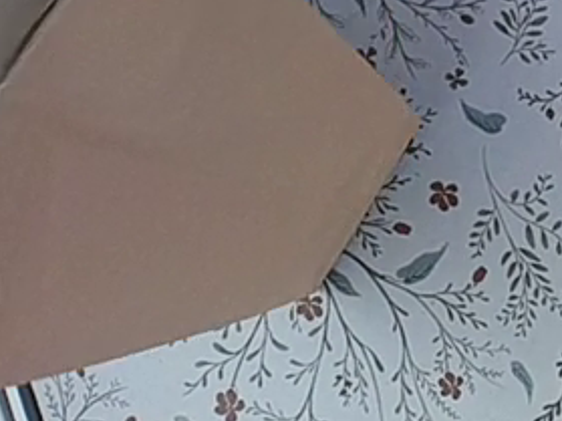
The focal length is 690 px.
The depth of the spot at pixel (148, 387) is 39.1 cm.
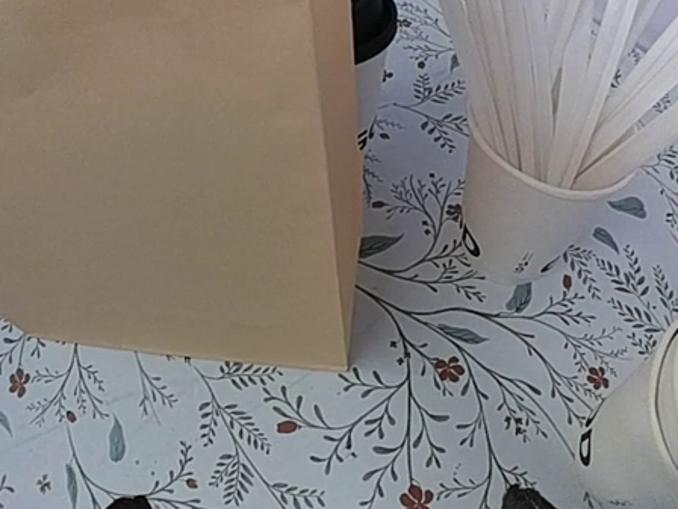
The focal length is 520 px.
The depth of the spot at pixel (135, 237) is 16.9 cm.
